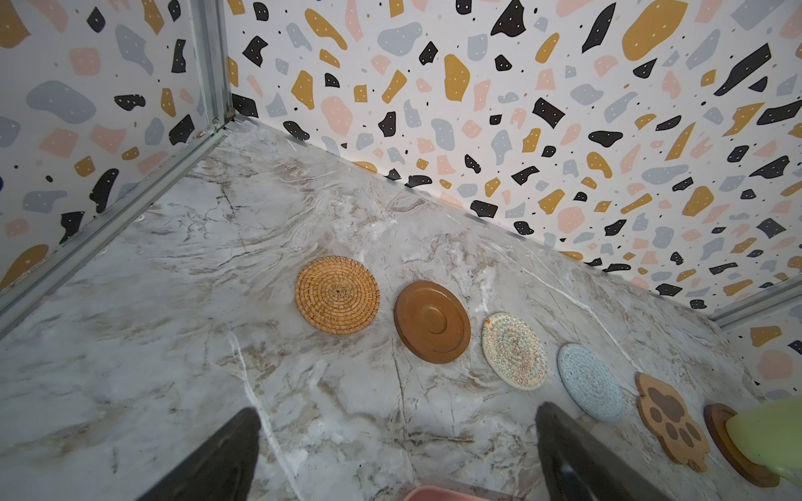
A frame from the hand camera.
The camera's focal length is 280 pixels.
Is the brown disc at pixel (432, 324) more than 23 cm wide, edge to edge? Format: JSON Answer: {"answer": false}
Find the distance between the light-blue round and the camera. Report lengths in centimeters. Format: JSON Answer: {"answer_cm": 41.6}
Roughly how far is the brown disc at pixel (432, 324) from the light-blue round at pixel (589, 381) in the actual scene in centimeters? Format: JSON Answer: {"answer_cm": 25.5}
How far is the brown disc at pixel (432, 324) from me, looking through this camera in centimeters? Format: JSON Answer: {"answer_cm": 37.7}
